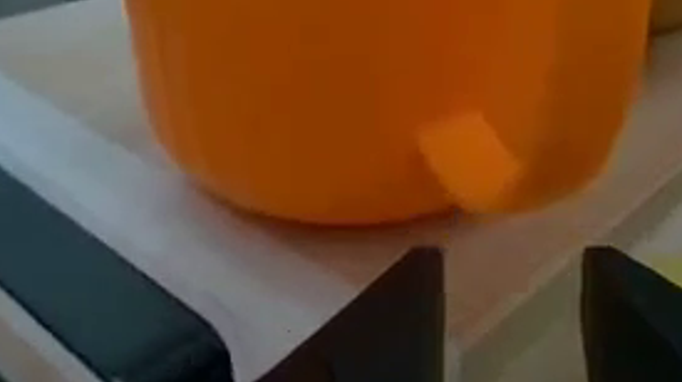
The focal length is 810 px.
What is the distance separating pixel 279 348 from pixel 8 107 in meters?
0.113

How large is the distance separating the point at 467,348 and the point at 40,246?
0.212ft

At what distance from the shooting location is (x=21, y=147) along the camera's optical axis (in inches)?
7.40

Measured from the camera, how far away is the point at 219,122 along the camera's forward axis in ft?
0.459

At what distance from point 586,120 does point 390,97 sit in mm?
39

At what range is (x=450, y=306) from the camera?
0.442 ft

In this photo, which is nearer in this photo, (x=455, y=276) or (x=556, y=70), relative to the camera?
(x=556, y=70)

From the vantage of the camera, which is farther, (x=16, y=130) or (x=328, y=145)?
(x=16, y=130)

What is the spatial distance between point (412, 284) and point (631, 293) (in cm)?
2.4

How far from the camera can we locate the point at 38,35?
9.71 inches

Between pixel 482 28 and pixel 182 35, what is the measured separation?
1.98 inches

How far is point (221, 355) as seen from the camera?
0.084 meters

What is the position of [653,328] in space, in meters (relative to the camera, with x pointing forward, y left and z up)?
(0.076, -0.031, -0.014)

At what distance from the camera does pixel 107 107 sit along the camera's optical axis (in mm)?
203

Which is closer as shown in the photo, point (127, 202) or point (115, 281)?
point (115, 281)

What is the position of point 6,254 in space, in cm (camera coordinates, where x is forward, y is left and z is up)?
(9.4, 3.6, -0.7)

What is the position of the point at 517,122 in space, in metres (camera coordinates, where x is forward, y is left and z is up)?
(0.107, -0.024, 0.009)

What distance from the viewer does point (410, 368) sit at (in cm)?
7.3

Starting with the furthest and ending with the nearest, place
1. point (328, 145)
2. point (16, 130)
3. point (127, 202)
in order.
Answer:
point (16, 130)
point (127, 202)
point (328, 145)

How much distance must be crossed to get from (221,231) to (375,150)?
3.8 cm

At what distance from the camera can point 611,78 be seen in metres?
0.095

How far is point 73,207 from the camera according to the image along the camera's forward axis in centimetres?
16.6

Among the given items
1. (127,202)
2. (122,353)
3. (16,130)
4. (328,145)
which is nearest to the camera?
(122,353)
